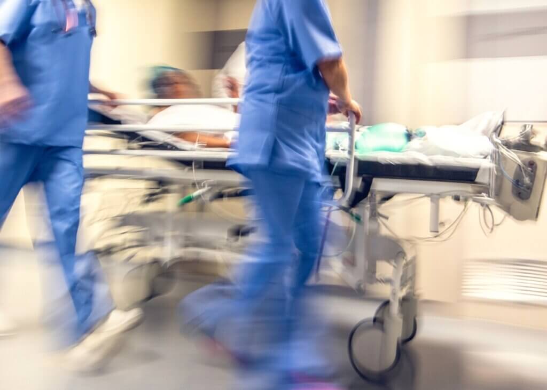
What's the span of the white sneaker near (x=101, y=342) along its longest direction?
0.31 metres
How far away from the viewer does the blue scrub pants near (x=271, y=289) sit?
2.04 metres
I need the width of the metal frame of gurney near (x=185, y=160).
0.61 metres
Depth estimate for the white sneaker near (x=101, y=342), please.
2.42 metres
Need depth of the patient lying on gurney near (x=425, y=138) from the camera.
2.41 metres
